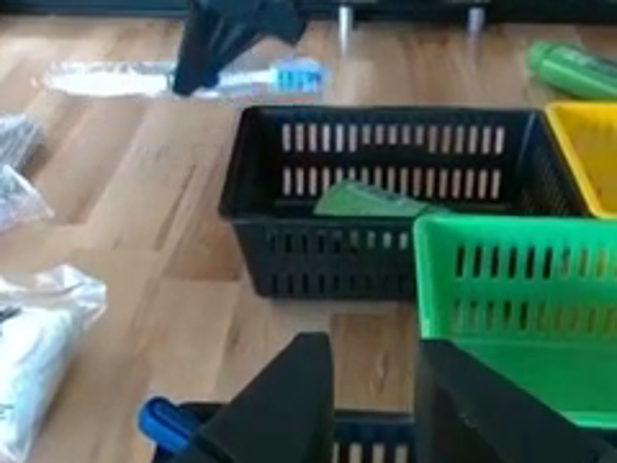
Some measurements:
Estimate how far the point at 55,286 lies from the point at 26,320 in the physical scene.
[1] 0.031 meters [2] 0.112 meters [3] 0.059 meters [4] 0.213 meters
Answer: [1]
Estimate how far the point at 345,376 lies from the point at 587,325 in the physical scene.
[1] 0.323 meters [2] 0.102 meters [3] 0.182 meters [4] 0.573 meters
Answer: [2]
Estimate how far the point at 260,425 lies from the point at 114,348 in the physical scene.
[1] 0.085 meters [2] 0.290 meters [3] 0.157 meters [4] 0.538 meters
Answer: [2]
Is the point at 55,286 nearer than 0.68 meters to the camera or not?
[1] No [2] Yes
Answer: [2]
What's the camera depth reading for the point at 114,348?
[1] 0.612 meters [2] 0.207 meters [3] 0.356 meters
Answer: [3]
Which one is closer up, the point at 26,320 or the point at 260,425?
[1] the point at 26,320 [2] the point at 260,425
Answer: [2]
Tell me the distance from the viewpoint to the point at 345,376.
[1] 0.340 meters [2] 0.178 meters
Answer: [1]
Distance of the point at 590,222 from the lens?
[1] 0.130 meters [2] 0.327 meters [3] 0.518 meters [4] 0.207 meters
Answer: [2]
